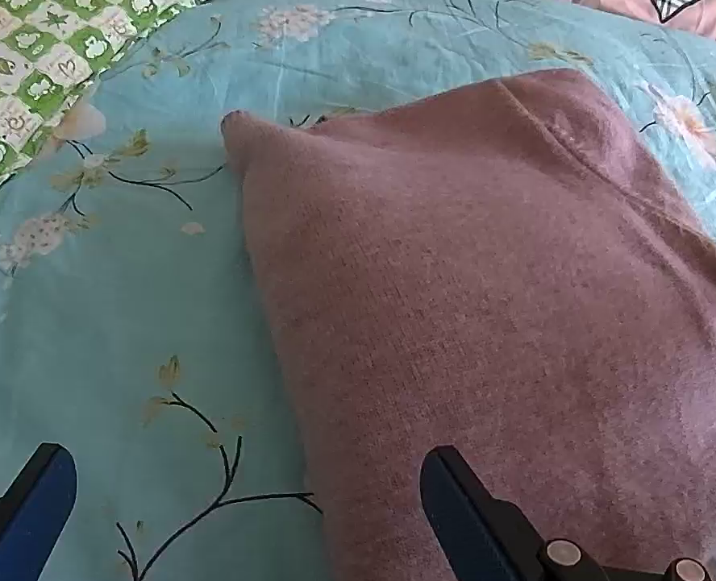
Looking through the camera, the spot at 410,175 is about 9.0 in away.
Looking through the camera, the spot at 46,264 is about 10.0 in away.
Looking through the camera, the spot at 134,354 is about 8.4 in away.
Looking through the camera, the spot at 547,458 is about 5.5 in away.
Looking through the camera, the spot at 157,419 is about 7.5 in away.
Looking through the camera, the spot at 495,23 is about 17.1 in away.
